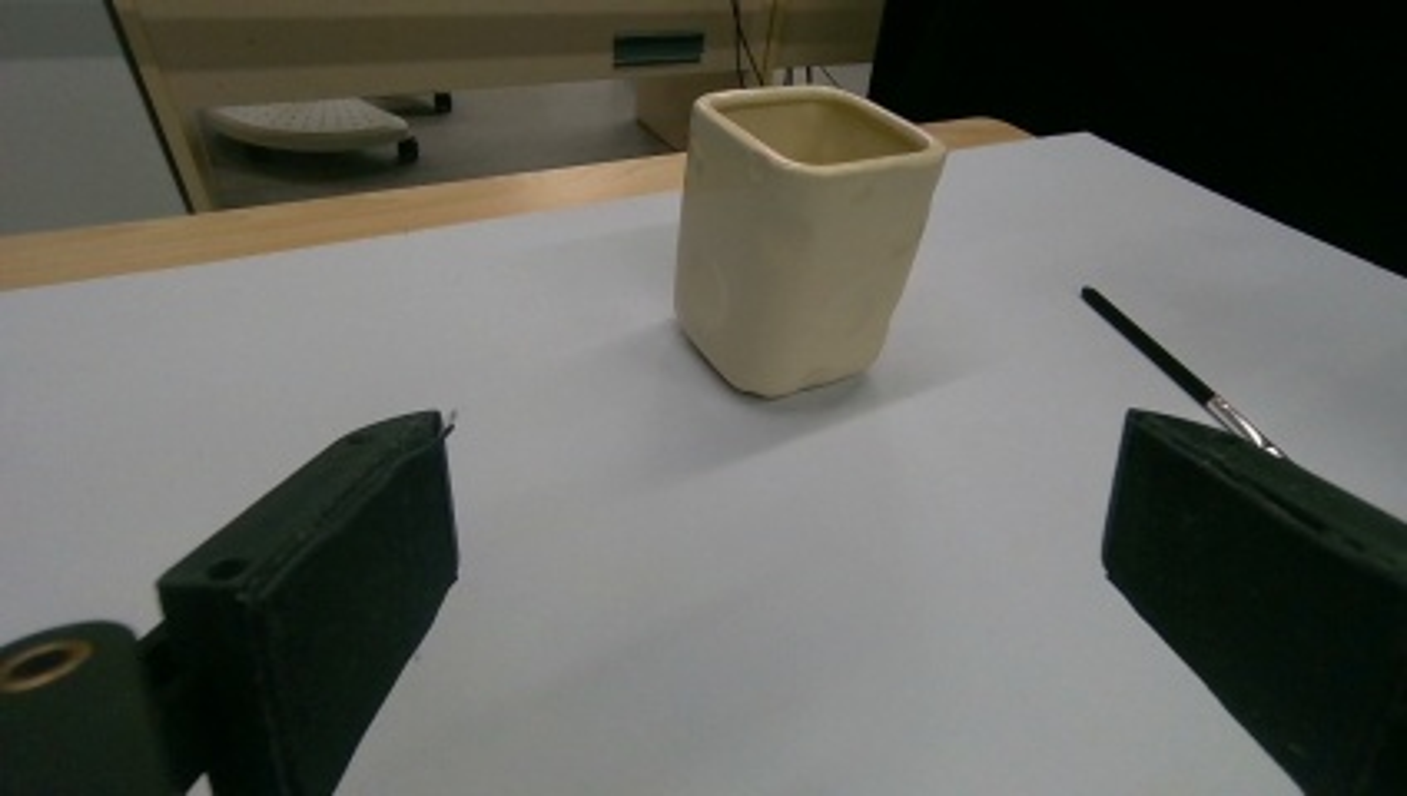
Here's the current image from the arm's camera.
(1) In this wrist photo, which way must the pen at (x=1219, y=406) be shifted sideways to sit at the horizontal centre?
Solution: Left.
(2) Quick one: in the image, is the cup at (x=814, y=170) down or up from the pen at (x=1219, y=406)?
Solution: Up.
(3) Against the pen at (x=1219, y=406), is the cup at (x=814, y=170) positioned right or left in this shot?
Solution: Left.
(4) Is the cup at (x=814, y=170) wider than a width of 200 mm?
Solution: No.
